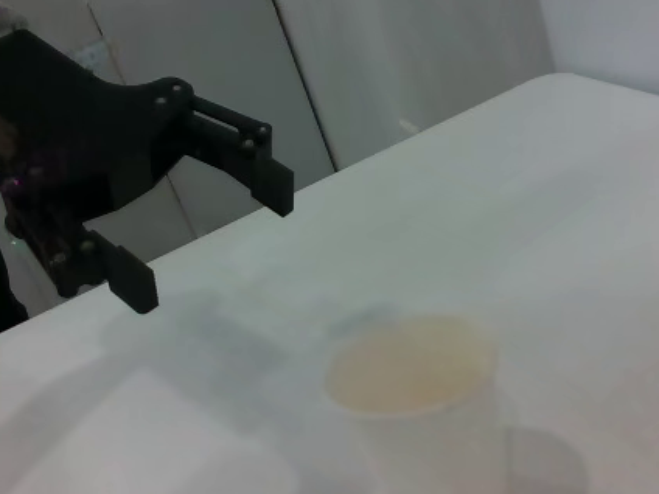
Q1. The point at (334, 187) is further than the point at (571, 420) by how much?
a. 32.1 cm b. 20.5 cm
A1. a

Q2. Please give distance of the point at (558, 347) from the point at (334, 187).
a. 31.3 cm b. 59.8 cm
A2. a

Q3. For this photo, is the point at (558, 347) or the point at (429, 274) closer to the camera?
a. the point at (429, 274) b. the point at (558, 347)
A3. b

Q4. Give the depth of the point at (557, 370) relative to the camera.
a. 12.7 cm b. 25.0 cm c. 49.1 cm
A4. c

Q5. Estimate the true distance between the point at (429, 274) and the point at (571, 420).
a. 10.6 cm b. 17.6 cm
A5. b

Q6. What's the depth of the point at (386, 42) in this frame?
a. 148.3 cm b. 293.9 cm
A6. a

